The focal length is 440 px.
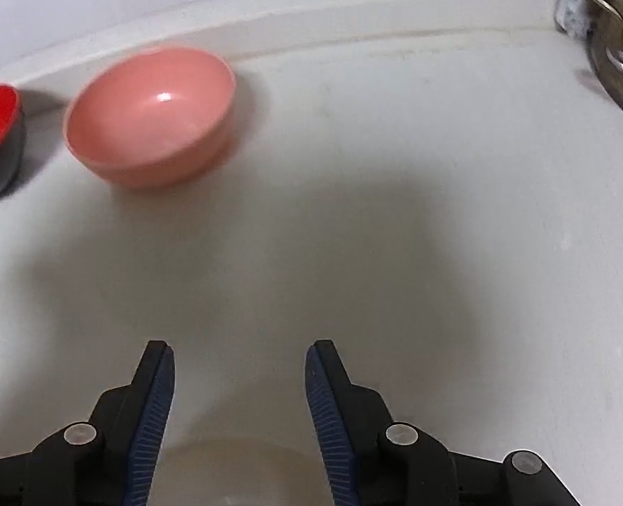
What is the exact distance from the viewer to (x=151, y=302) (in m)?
0.244

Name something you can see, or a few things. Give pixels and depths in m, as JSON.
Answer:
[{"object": "white tabletop", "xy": [444, 188], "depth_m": 0.280}]

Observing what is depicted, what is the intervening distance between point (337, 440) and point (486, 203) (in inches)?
9.05

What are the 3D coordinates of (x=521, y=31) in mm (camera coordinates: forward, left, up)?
(376, -230, 225)

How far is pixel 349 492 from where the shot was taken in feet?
0.246

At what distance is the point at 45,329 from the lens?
234 mm

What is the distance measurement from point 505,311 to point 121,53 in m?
0.349

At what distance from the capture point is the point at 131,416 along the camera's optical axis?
0.264 feet

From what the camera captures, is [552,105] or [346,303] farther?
[552,105]

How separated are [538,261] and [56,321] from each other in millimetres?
307

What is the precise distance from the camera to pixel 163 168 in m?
0.242

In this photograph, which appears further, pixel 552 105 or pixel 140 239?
pixel 552 105

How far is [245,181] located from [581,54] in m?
0.383

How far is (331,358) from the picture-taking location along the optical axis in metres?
0.108

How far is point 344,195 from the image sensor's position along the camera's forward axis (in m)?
0.278

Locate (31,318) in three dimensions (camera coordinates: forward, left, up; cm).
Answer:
(23.7, 17.9, -4.5)

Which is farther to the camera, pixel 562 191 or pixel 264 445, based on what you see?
pixel 562 191

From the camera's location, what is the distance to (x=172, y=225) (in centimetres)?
27.0
